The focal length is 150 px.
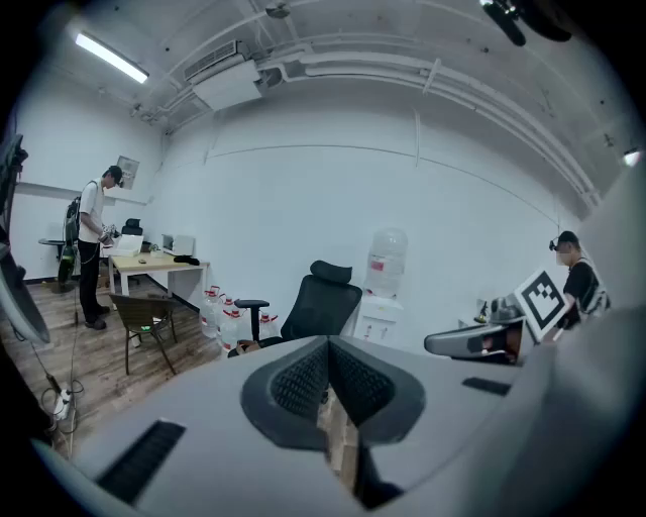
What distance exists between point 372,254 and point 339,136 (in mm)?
1218

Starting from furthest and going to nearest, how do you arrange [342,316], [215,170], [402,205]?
[215,170]
[402,205]
[342,316]

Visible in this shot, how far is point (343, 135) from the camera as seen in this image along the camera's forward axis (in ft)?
4.125

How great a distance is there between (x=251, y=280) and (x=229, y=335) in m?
0.584

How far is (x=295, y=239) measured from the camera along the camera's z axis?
137.7 centimetres

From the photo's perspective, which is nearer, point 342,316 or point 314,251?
point 342,316

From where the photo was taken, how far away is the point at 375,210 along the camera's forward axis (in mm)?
1235

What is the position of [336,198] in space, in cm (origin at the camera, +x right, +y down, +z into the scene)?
(10.2, -54.5, 129.8)

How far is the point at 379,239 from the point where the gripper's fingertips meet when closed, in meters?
1.047

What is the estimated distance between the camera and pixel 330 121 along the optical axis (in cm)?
127.8

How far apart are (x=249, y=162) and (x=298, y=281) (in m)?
1.464

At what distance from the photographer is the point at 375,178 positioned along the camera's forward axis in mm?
1221

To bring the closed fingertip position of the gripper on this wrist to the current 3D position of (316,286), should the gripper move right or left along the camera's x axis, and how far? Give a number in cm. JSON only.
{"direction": "left", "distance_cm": 8.2}

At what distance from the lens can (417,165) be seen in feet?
3.728

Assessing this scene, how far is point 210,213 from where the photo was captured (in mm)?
1584

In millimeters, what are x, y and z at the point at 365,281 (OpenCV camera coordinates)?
(313, 169, 1139)

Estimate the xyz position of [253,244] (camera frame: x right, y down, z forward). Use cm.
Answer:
(-72.7, -14.8, 145.9)

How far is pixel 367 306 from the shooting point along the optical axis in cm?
99.1

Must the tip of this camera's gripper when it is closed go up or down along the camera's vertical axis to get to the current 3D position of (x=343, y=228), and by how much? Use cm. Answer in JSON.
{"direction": "up", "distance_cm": 32.0}

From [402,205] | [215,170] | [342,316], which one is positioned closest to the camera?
[342,316]

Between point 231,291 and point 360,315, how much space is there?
138.5 centimetres

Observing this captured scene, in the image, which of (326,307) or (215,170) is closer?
(326,307)

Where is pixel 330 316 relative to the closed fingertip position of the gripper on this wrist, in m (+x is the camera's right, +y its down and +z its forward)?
(0.031, 0.366, 0.958)

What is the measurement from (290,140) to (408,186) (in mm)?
1292

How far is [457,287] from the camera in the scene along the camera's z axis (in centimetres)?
109.9

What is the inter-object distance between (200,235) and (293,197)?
1.354m

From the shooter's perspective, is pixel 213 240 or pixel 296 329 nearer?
pixel 296 329
